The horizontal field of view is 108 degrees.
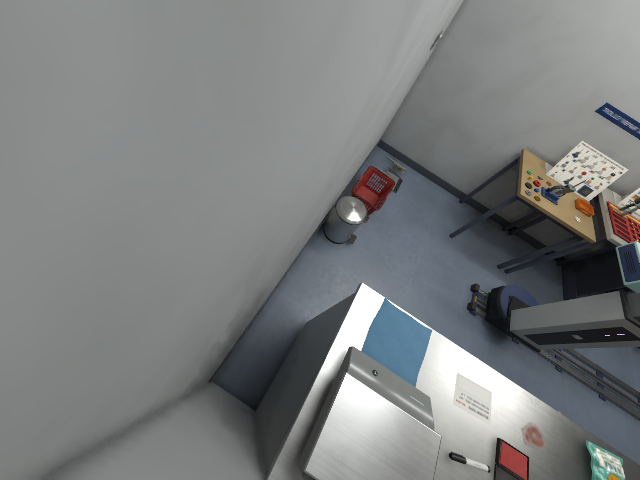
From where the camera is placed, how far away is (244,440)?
2.538ft

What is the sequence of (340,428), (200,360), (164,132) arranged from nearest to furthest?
(164,132) < (340,428) < (200,360)

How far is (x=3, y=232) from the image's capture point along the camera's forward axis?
0.097 m

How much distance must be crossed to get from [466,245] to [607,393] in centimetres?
166.6

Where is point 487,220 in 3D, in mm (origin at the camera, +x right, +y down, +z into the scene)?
(1935, -225, 2704)

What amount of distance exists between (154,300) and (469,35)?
2.554 meters

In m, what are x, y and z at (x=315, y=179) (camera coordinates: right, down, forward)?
(-0.012, -0.164, 0.635)

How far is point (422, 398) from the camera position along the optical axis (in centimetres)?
72.6

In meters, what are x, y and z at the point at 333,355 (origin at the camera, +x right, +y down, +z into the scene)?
(0.044, 0.375, 0.760)

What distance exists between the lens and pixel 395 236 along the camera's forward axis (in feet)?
7.324

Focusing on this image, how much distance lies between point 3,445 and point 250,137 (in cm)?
29.9

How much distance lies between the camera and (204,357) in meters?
0.721

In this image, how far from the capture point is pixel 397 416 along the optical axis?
63.7 centimetres

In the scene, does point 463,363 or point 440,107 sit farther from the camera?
point 440,107

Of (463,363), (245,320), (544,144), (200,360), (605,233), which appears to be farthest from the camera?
(544,144)

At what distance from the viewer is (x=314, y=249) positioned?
1.940m

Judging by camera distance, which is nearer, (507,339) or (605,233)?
(605,233)

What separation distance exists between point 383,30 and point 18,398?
604mm

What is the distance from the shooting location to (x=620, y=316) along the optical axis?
1.264m

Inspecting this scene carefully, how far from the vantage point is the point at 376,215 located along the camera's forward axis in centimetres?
228.4

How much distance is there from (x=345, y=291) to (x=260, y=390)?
2.856 ft

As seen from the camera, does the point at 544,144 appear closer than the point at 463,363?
No

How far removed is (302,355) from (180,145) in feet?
3.678
